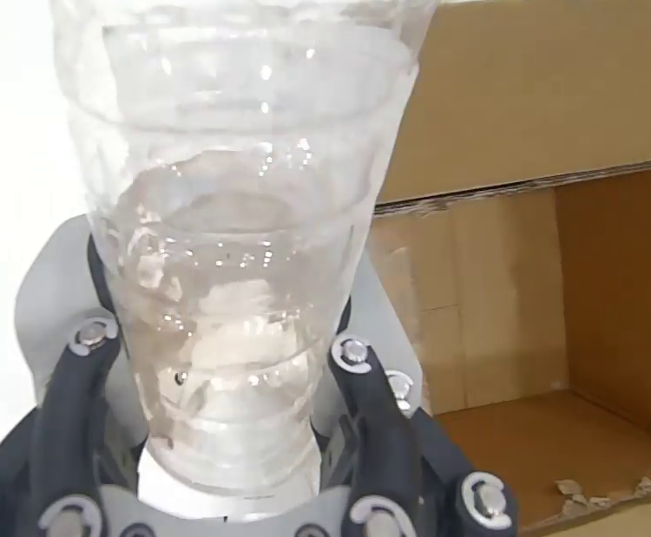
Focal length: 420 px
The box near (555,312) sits 485 mm from the camera.
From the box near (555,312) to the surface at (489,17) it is 399 mm.
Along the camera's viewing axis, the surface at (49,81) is 325 mm out.
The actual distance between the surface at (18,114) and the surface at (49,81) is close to 42 mm.
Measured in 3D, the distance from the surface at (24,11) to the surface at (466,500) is 465 mm.
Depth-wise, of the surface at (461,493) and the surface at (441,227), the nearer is the surface at (461,493).
